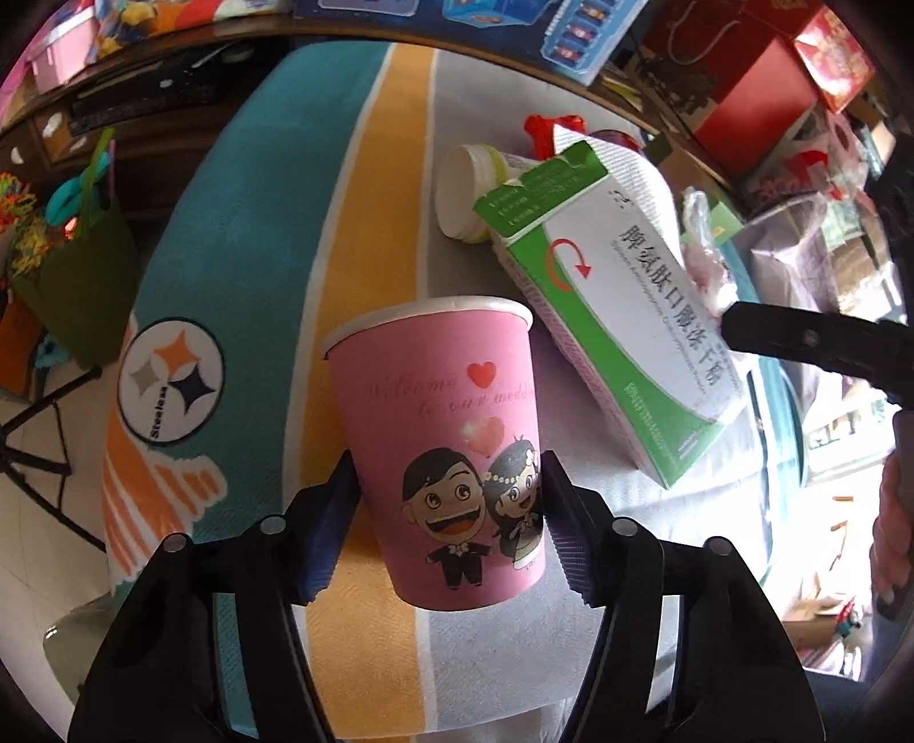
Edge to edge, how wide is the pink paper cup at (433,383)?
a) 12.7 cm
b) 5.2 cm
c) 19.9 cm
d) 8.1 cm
b
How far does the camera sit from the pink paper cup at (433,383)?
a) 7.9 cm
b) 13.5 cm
a
